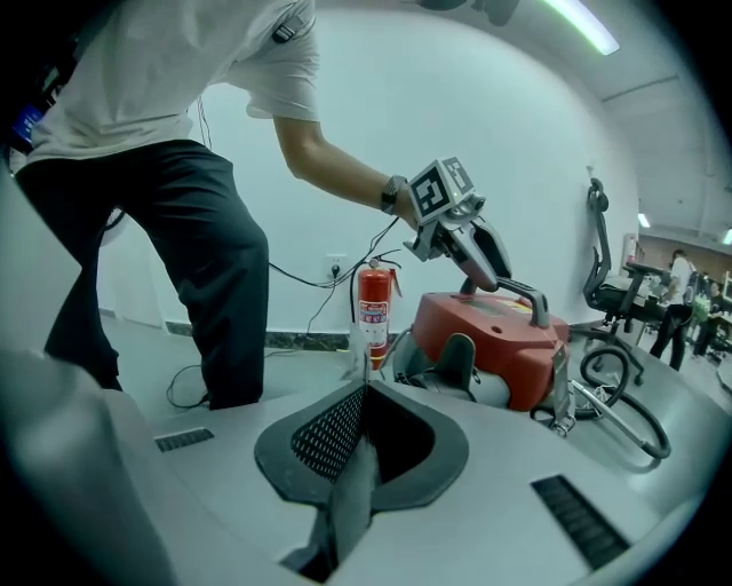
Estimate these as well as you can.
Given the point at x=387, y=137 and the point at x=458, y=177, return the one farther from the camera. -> The point at x=387, y=137.
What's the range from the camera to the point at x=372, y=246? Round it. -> Approx. 0.70m.
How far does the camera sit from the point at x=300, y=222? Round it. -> Approx. 0.66m.
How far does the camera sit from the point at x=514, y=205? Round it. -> Approx. 0.64m.
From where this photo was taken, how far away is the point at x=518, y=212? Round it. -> Approx. 0.65m.
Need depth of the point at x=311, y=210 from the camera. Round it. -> Approx. 0.65m.
